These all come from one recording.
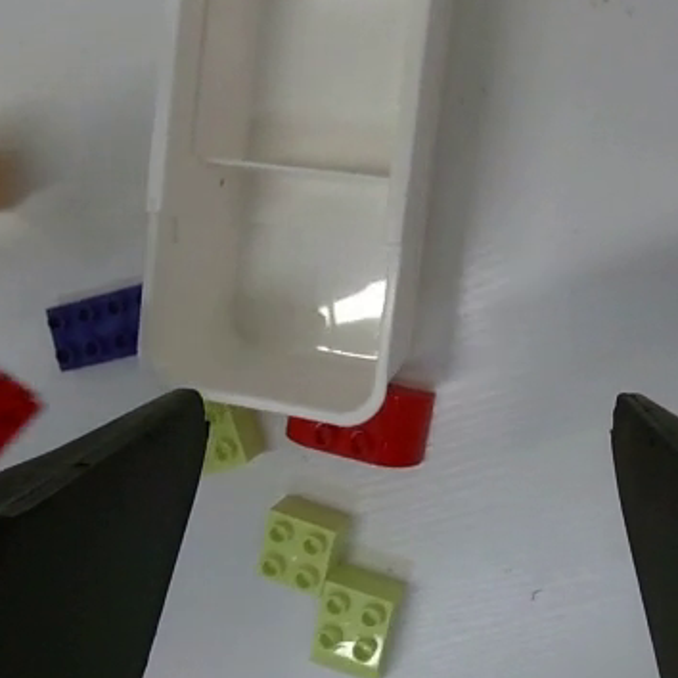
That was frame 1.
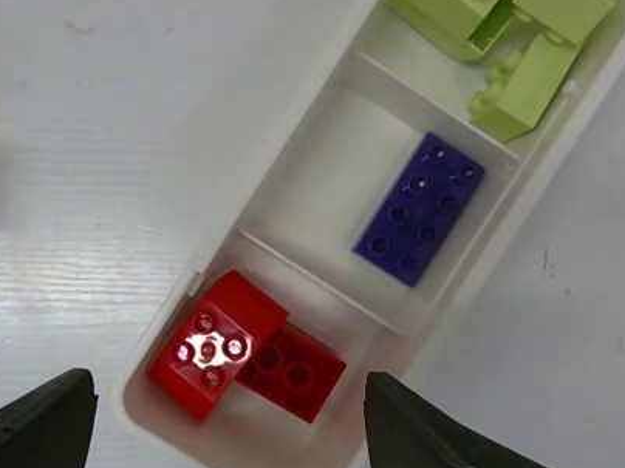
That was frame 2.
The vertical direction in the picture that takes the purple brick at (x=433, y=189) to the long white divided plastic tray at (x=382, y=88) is up.
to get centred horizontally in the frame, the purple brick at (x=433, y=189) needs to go left.
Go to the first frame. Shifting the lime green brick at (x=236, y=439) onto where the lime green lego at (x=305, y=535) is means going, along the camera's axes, 31 mm to the right, 40 mm down and 6 mm back.
